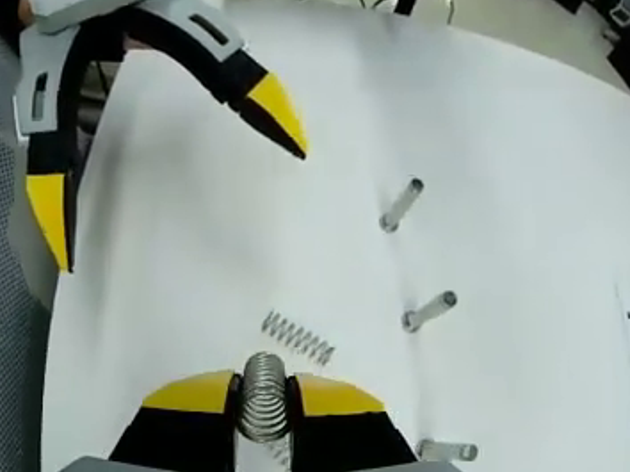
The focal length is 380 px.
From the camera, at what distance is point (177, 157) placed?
0.303m

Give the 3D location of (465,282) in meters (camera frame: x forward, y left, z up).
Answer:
(0.306, -0.130, -0.040)

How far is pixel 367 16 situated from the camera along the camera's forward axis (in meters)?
0.480

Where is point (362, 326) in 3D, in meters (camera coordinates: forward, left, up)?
(0.270, -0.035, -0.066)

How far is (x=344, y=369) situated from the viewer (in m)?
0.252

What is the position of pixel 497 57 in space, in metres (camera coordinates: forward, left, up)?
(0.515, -0.308, 0.278)

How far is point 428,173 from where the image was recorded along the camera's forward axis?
0.353 metres

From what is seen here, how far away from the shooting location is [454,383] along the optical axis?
263 millimetres

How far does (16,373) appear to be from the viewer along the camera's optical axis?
0.200 m

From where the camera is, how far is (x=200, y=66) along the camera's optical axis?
0.187 metres

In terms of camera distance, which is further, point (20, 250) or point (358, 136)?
point (358, 136)

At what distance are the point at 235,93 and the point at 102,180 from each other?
168 mm

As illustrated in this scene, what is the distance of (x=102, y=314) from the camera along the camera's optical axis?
9.08 inches

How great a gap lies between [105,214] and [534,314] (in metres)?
0.385

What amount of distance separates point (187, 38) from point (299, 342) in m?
0.203

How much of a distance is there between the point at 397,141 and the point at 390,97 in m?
0.068

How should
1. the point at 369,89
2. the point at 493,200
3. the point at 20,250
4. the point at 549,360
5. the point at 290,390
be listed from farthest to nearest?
the point at 369,89
the point at 493,200
the point at 549,360
the point at 20,250
the point at 290,390

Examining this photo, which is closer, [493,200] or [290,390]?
[290,390]

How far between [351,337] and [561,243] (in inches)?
10.72

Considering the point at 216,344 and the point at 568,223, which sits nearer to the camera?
the point at 216,344

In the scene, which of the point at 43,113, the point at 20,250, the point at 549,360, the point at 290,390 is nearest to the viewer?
the point at 290,390

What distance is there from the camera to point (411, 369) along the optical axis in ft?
0.859

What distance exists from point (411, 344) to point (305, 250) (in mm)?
109
